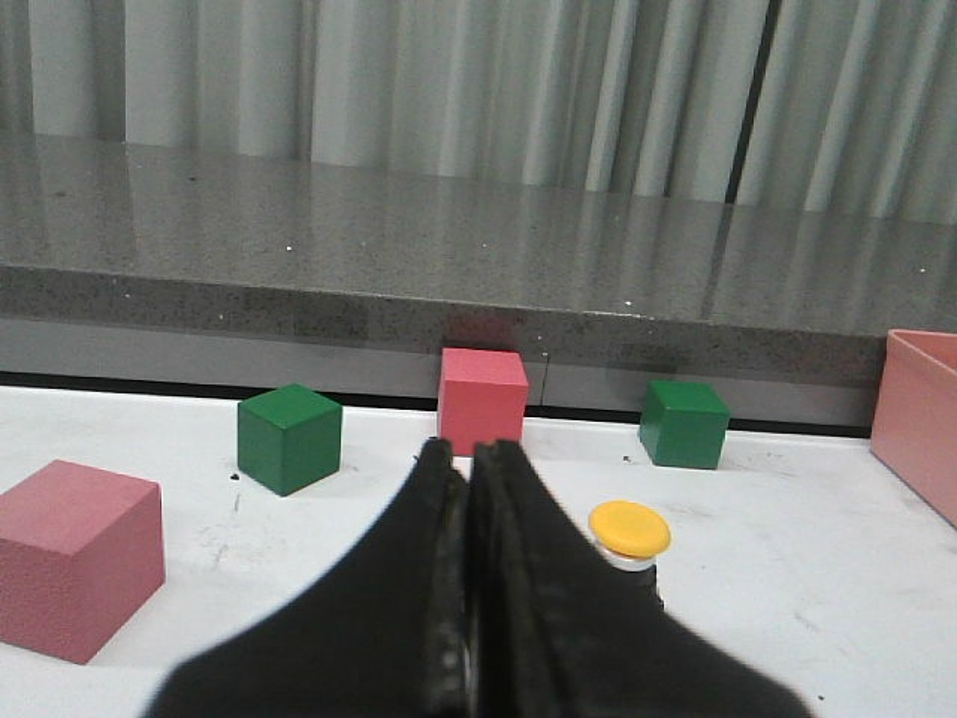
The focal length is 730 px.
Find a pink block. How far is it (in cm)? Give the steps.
Position in the image: (72, 554)
Edge pixels: (82, 465), (82, 663)
Size in pixels = 663 - 465 = 198 px
True size ~ 9.1 cm
Distance from the camera = focal length * true size / size in pixels = 730 * 9.1 / 198 = 33.6 cm
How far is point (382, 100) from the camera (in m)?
1.140
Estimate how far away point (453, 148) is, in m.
1.152
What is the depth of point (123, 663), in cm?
32.5
